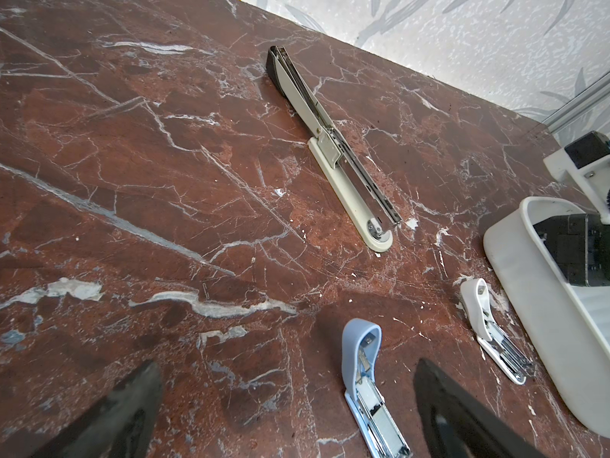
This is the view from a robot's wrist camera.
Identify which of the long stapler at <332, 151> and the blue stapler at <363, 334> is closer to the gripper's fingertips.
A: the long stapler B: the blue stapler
B
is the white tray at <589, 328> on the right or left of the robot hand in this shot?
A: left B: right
B
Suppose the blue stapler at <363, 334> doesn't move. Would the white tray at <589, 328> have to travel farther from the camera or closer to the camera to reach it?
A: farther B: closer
B
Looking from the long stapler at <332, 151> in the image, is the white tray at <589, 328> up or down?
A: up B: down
B
